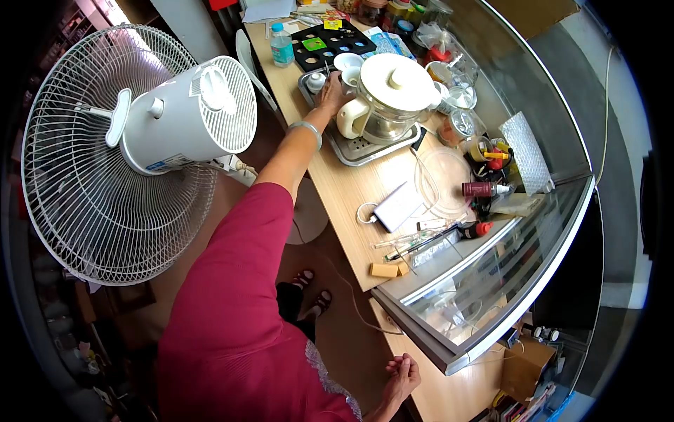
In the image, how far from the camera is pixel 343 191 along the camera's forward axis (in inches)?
20.40

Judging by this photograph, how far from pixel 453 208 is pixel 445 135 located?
207 millimetres

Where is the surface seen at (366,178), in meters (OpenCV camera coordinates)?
(0.092, -0.069, 0.524)

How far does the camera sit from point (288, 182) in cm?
26.9

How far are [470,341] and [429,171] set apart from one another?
457mm

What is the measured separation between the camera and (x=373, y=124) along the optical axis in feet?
1.50

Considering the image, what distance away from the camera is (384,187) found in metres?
0.52

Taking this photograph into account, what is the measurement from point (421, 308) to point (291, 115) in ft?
1.92

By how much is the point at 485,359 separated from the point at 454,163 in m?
0.70

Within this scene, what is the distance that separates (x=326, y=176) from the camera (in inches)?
20.54

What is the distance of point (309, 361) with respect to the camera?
0.22m

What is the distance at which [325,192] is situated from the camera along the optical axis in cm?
51.6

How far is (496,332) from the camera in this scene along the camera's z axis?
1.328 feet

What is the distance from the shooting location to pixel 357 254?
1.631 ft

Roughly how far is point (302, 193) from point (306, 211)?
0.346 feet

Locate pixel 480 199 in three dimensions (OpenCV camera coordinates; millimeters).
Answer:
(435, -18, 508)

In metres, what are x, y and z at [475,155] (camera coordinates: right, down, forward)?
(0.419, -0.145, 0.503)

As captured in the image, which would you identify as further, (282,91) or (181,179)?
(282,91)

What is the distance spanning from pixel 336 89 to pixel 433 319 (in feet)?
2.14
